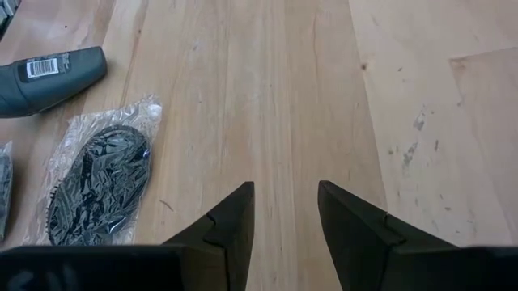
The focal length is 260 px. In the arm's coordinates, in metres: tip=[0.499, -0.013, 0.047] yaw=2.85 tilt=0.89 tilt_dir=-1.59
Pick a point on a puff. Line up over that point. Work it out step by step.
Puff: pixel (98, 185)
Going straight down, the gripper lands at: (302, 213)
Offset right in the picture ≈ -0.148 m
Offset up in the picture ≈ 0.030 m
Picture right, in the arm's axes = (cos(yaw), sin(yaw)) = (cos(2.85), sin(2.85)) = (-0.958, 0.287)
Picture up, in the arm's axes = (-sin(yaw), cos(yaw)) = (-0.287, -0.958)
Move = offset right × picture right + offset up × picture up = -0.148 × (-0.958, 0.287) + 0.030 × (-0.287, -0.958) = (0.133, -0.071) m
Goal = tip + move = (0.499, -0.013) + (0.133, -0.071) = (0.632, -0.084) m
Length of the move = √(0.133² + (-0.071)²) = 0.151 m
Lined up before moving (within 0.02 m)? 0.151 ≥ 0.02, so no
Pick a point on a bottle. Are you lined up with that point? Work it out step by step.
Bottle: pixel (48, 77)
Going straight down, the gripper lands at: (302, 213)
Offset right in the picture ≈ -0.199 m
Offset up in the picture ≈ 0.121 m
Picture right, in the arm's axes = (cos(yaw), sin(yaw)) = (cos(2.85), sin(2.85)) = (-0.958, 0.287)
Picture up, in the arm's axes = (-sin(yaw), cos(yaw)) = (-0.287, -0.958)
Move = offset right × picture right + offset up × picture up = -0.199 × (-0.958, 0.287) + 0.121 × (-0.287, -0.958) = (0.156, -0.173) m
Goal = tip + move = (0.499, -0.013) + (0.156, -0.173) = (0.655, -0.186) m
Length of the move = √(0.156² + (-0.173)²) = 0.233 m
Lined up (within 0.02 m)? 0.233 ≥ 0.02, so no
